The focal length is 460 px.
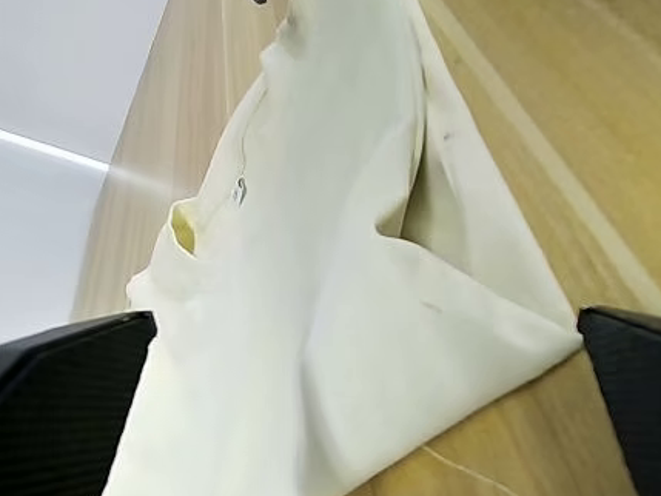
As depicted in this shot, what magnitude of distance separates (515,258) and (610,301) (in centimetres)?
2.4

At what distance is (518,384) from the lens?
0.349ft

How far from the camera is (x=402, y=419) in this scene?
12.5cm

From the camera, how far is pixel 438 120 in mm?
151

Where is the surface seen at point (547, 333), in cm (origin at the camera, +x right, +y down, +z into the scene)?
(4.9, 1.9, 10.2)

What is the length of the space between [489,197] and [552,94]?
3.1 centimetres

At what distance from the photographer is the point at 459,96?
0.487ft

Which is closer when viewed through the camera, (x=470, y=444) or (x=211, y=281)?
(x=470, y=444)

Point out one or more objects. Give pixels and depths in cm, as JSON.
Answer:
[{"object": "shirt", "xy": [316, 327], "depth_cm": 16.8}]

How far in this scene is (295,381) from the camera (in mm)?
173

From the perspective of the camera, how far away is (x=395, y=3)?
7.25 inches

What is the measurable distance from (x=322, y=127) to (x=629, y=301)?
14.5 centimetres

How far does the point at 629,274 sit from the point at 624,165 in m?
0.03

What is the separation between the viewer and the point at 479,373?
0.363ft

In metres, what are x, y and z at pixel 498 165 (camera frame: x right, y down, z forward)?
(0.047, -0.023, 0.129)

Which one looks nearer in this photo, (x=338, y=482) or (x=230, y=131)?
(x=338, y=482)

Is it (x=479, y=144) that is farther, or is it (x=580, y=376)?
(x=479, y=144)

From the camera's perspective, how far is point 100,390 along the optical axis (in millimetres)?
82
